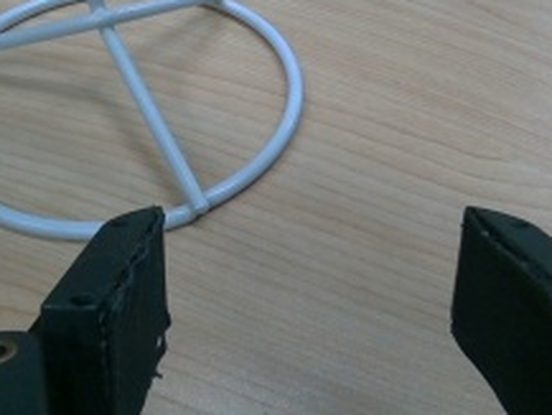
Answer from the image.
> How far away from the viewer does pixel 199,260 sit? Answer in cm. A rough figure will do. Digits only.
16
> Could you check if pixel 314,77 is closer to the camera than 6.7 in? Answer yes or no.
No
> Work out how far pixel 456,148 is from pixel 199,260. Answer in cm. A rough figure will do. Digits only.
10
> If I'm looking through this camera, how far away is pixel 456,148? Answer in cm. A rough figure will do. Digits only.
20
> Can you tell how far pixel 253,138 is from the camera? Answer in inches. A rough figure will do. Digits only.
8
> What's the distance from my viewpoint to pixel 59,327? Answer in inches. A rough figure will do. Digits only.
3
